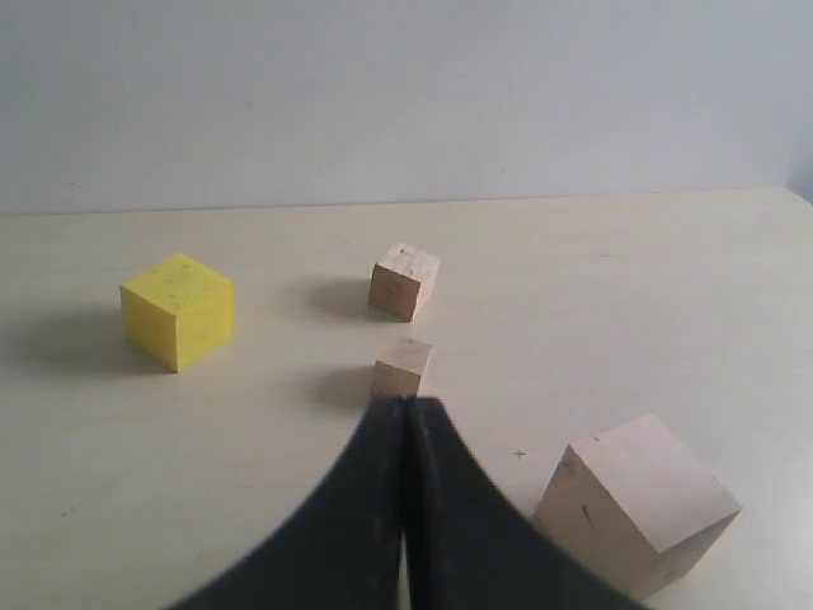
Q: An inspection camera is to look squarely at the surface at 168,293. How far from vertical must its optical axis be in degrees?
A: 0
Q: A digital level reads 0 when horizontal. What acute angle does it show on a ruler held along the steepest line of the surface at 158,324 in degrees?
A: 89
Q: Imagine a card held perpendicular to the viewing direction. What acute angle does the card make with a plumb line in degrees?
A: 39
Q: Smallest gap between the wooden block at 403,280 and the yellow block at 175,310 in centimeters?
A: 13
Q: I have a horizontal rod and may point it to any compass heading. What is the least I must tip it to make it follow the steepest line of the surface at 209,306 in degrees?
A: 88
